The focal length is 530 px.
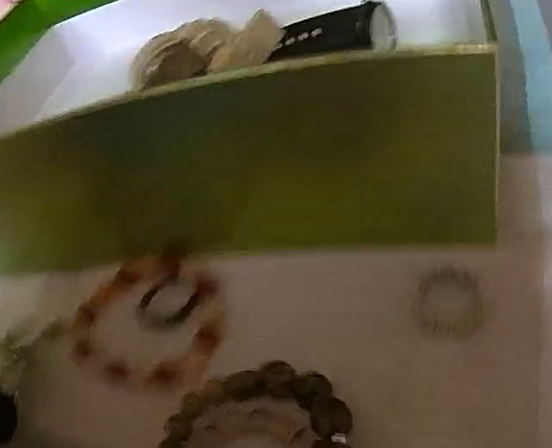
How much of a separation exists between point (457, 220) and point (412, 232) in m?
0.01

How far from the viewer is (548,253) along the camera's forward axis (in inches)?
5.88

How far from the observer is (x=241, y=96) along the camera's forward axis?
13.1cm

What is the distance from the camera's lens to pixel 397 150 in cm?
13.6

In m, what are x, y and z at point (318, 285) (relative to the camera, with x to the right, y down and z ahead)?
(0.013, 0.019, 0.166)

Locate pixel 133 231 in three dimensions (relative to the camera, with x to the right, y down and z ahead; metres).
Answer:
(-0.050, 0.001, 0.183)

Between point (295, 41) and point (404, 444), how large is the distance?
0.589 ft

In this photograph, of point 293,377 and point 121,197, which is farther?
point 121,197

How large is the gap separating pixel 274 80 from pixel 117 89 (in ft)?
0.70

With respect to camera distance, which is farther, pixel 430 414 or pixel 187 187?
pixel 187 187

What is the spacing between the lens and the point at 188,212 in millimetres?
170

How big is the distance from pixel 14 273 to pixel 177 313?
0.319ft

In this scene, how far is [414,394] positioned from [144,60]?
0.618 ft

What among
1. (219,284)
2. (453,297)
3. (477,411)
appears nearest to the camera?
(477,411)

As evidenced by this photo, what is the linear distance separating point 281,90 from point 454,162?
4.8 cm

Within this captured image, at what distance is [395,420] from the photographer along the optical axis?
0.13 meters

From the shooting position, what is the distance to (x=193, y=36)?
0.24 metres

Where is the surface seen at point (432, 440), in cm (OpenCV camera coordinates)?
(4.0, 5.4, 12.3)

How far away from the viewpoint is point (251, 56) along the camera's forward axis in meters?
0.22

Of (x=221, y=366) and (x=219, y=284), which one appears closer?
(x=221, y=366)

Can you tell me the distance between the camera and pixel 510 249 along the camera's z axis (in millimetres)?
154

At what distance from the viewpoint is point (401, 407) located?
132mm

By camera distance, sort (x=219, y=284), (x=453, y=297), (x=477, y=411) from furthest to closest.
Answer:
1. (x=219, y=284)
2. (x=453, y=297)
3. (x=477, y=411)
